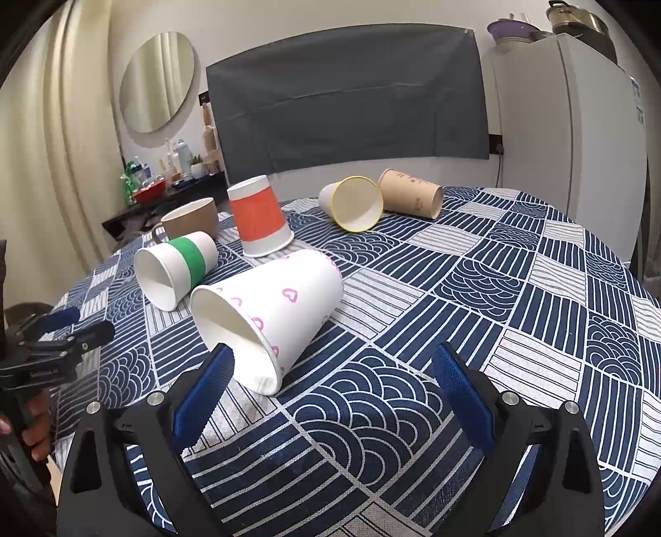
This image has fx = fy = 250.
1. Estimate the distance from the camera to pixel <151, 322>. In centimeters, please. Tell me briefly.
About 22.6cm from the camera.
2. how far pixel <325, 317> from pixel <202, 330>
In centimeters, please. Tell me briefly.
About 8.7cm.
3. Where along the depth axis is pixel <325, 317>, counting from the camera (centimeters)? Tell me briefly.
About 16.8cm.
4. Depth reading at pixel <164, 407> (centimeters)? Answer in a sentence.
It's about 6.0cm away.
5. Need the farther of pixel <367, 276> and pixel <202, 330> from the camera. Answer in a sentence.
Pixel <367, 276> is the farther one.
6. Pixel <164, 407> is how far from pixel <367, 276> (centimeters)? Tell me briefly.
Somewhere around 21.0cm.
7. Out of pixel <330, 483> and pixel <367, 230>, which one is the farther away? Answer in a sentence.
I'd go with pixel <367, 230>.
